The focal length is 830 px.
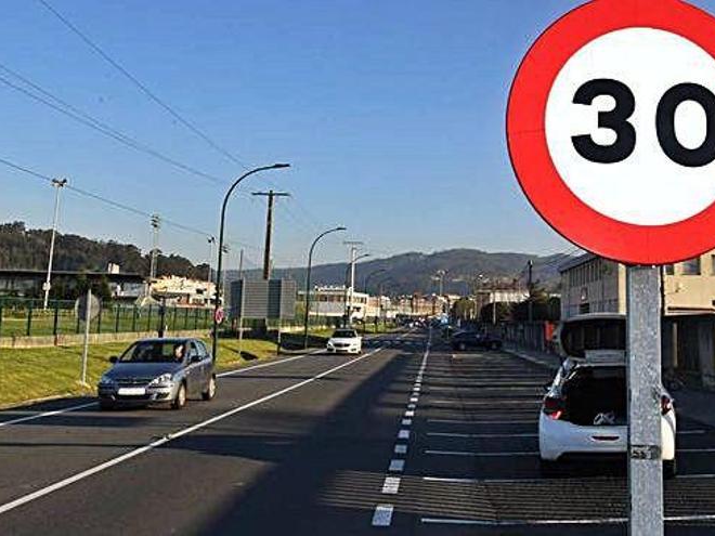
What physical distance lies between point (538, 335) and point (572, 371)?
51.0 m

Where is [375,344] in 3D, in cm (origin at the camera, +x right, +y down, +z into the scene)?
(160, 695, 7469)

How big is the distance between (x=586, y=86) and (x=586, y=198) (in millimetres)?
319

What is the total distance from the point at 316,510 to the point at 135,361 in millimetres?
12727

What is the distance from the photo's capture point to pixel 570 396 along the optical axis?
10.7 m

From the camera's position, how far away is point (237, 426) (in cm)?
1580

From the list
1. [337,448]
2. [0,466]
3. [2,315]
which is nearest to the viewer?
[0,466]

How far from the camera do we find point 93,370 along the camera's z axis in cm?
3016

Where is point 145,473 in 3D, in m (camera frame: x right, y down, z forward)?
(-2.68, 2.61, 10.41)

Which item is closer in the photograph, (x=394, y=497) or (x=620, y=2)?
(x=620, y=2)

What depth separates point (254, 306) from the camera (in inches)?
2328

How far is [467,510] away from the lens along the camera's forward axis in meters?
8.57

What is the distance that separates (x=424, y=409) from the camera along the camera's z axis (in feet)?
64.9

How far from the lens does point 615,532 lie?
24.6 ft

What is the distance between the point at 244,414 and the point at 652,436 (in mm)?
16493

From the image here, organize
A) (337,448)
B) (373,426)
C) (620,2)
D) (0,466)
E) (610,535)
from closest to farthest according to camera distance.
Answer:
(620,2)
(610,535)
(0,466)
(337,448)
(373,426)

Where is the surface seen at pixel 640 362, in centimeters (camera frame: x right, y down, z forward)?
(71, 24, 210)

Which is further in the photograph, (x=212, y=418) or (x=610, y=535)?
(x=212, y=418)

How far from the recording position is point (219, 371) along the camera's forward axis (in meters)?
34.9

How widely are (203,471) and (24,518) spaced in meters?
3.06

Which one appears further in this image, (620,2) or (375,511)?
(375,511)

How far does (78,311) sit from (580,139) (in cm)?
2551

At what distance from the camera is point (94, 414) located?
17809 mm
